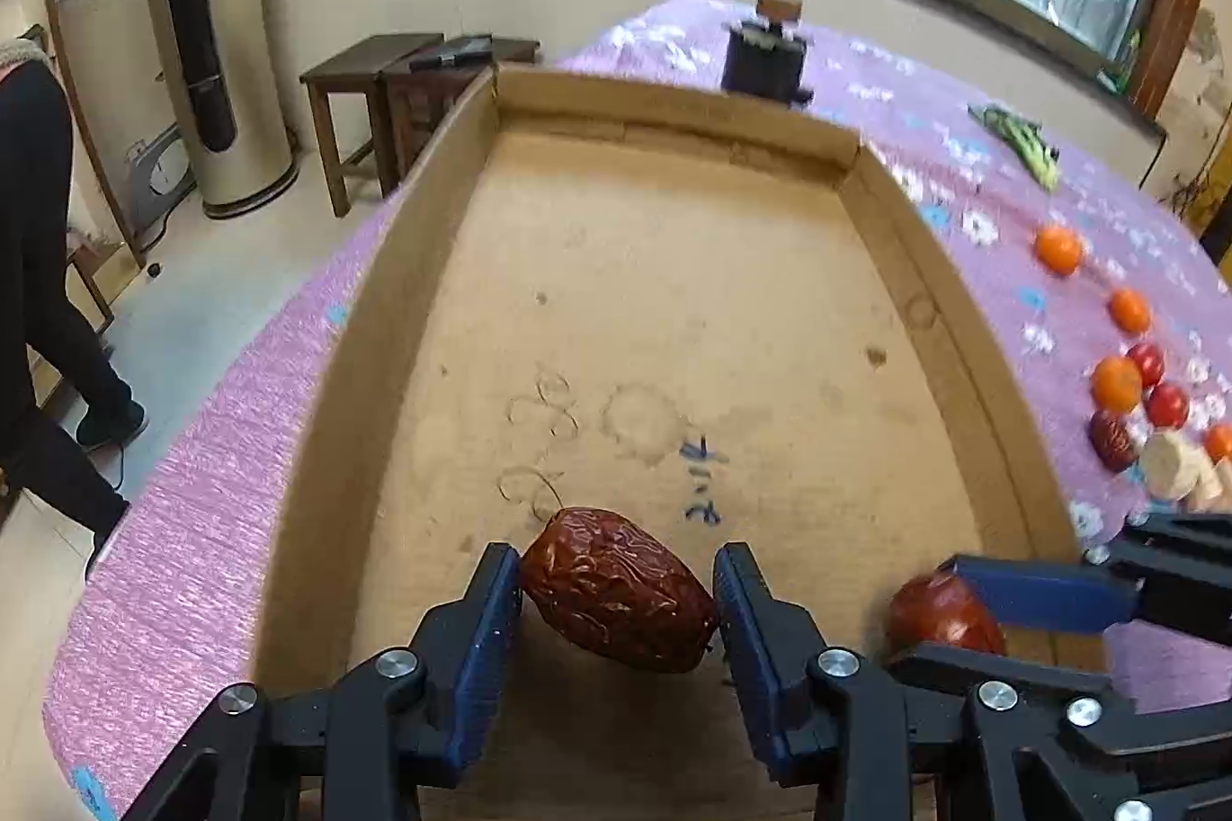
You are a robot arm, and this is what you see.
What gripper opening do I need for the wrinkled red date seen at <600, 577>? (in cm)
Around 2.7 centimetres, I'd say.
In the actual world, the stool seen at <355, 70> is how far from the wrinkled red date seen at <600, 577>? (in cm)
About 146.7 centimetres apart.
